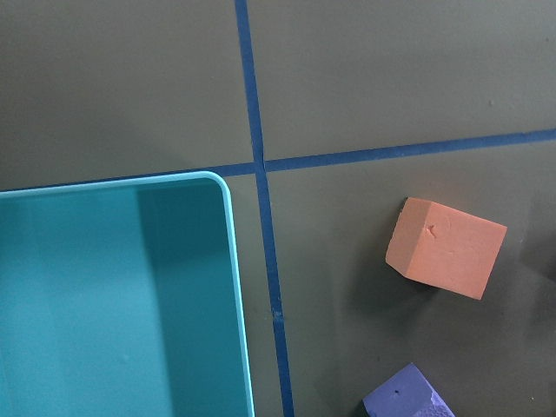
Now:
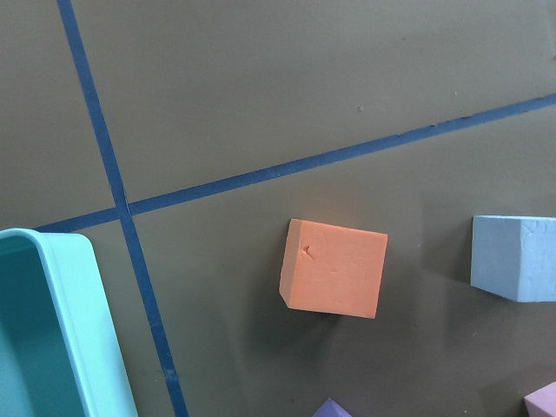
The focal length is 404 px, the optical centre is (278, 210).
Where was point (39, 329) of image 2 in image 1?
[175, 258]
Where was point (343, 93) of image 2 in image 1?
[478, 85]
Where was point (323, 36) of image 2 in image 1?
[469, 27]
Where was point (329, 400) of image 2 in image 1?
[411, 364]
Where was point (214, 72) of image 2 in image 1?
[360, 49]
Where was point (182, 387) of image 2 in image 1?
[285, 328]
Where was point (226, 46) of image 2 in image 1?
[376, 26]
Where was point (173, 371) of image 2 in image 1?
[280, 313]
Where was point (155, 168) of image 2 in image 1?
[293, 133]
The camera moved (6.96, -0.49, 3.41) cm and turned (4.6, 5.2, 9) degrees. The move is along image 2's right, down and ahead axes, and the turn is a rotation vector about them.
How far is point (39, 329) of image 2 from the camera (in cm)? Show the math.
Match in image 1: (175, 258)
Lens distortion: small
Without the rotation = (175, 258) rotated by (-4.6, -5.2, -9) degrees = (145, 312)
Shift in x = 145 − 39 = 106 px
Pixels from centre = 145 − 278 = -133 px
Depth = (focal length × move right − pixels from centre × move ahead) / shift = (404 × 6.96 − (-133) × 3.41) / 106 = (2811.84 − (-453.53)) / 106 = 3265.37 / 106 = 30.8 cm
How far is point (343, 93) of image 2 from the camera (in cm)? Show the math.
Match in image 1: (478, 85)
Lens distortion: small
Without the rotation = (478, 85) rotated by (-4.6, -5.2, -9) degrees = (412, 99)
Shift in x = 412 − 343 = 69 px
Pixels from centre = 412 − 278 = 134 px
Depth = (focal length × move right − pixels from centre × move ahead) / shift = (404 × 6.96 − 134 × 3.41) / 69 = (2811.84 − 456.94) / 69 = 2354.9 / 69 = 34.1 cm
